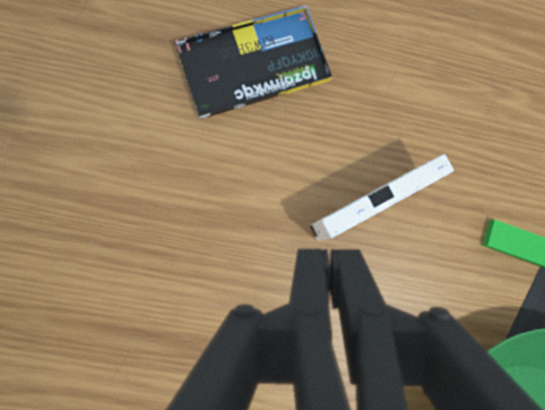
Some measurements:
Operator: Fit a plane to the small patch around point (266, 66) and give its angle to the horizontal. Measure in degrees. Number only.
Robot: 0
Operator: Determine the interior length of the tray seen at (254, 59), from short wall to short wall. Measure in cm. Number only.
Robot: 12.4
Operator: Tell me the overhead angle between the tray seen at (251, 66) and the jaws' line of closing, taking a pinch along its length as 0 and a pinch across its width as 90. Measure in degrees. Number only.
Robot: 20
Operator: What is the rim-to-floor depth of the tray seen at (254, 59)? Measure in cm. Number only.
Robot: 0.8
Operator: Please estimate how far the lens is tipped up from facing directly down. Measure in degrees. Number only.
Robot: 8
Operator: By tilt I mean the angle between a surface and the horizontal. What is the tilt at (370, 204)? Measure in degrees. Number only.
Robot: 0
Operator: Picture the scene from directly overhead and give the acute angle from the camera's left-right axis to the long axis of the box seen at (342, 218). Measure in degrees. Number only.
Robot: 28
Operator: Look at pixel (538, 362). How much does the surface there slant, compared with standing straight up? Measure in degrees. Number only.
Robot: 49
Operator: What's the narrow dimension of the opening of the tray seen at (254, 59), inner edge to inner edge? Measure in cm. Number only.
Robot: 6.9
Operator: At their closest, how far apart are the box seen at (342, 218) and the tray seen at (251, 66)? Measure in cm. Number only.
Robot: 11.0
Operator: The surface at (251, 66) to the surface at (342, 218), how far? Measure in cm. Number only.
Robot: 17.2
